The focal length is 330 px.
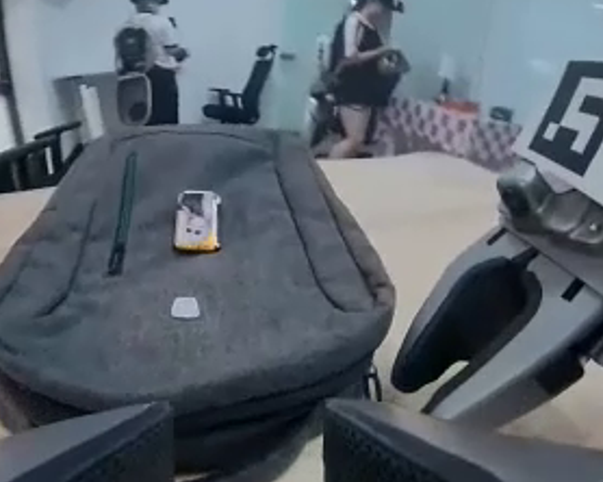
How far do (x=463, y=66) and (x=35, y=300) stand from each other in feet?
9.82

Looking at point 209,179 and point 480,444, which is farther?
point 209,179

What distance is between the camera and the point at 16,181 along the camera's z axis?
840mm

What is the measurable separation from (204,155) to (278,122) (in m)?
3.60

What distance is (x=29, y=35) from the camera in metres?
1.71

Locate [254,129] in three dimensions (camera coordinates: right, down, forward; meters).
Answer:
(-0.064, -0.161, 0.454)

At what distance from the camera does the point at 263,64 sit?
3138mm

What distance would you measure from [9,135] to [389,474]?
3.00 meters

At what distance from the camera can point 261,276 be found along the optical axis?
0.26 meters

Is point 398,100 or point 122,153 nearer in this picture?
point 122,153

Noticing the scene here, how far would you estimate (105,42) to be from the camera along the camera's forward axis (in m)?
2.52

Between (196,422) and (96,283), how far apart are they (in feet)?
0.46

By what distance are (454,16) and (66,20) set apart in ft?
11.31

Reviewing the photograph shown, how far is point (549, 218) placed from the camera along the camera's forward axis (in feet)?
0.49

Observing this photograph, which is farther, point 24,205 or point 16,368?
point 24,205

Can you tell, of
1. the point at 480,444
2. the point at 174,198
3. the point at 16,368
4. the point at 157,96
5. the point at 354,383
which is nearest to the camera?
the point at 480,444

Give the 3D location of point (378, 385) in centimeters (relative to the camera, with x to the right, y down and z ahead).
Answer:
(5.9, 10.6, 23.2)

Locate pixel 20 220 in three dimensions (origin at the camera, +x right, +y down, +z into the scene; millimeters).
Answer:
(-401, -31, 368)

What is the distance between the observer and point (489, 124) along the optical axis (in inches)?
73.95

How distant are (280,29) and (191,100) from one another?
126.1 centimetres

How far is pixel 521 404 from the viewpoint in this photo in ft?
0.45

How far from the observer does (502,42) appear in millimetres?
2038

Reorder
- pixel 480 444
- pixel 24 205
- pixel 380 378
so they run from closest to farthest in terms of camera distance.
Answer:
1. pixel 480 444
2. pixel 380 378
3. pixel 24 205
